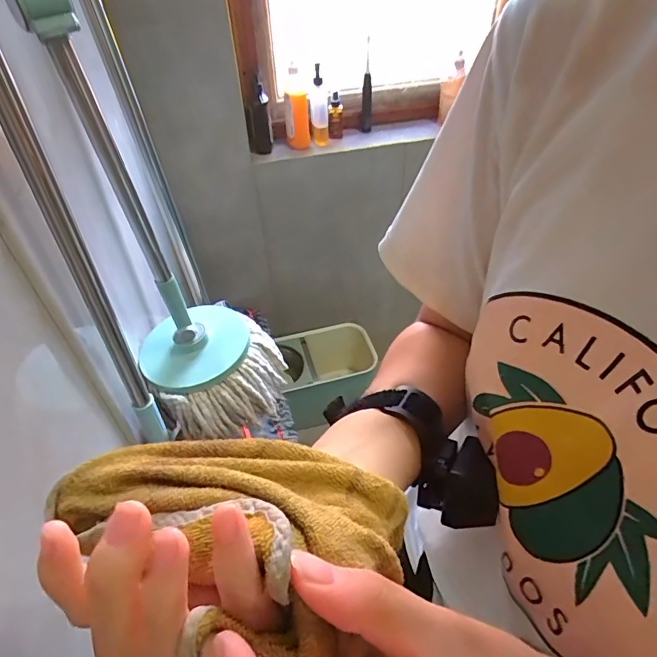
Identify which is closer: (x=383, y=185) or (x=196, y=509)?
(x=196, y=509)

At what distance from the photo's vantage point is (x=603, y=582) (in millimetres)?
200

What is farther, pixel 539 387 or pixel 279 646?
pixel 539 387

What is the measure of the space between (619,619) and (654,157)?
0.190 meters

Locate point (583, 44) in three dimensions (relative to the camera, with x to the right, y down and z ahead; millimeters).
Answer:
(111, -124, 201)

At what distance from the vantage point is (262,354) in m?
0.720

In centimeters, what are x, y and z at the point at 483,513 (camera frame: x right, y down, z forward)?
(8.8, 10.4, 25.9)

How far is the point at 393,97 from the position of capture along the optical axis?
138.4cm

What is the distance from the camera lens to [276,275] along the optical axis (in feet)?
5.044

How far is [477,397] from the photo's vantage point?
26.2cm

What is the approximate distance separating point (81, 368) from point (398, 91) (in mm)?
1258

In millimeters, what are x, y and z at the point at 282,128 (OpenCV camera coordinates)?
(-138, -593, 1368)

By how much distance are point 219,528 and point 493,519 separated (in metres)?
0.175

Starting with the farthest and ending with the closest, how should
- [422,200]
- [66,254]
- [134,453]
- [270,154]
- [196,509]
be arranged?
[270,154], [66,254], [422,200], [134,453], [196,509]

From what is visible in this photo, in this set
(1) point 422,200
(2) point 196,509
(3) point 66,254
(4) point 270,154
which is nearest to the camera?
(2) point 196,509

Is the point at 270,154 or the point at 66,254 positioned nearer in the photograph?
the point at 66,254

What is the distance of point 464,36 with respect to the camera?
1317 mm

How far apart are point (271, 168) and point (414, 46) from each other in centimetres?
51.9

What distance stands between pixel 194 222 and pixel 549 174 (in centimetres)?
120.8

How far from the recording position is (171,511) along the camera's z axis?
0.179 metres

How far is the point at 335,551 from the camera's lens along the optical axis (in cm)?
15.9

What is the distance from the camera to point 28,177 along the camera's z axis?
0.414 meters

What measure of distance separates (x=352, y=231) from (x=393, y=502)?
1342mm
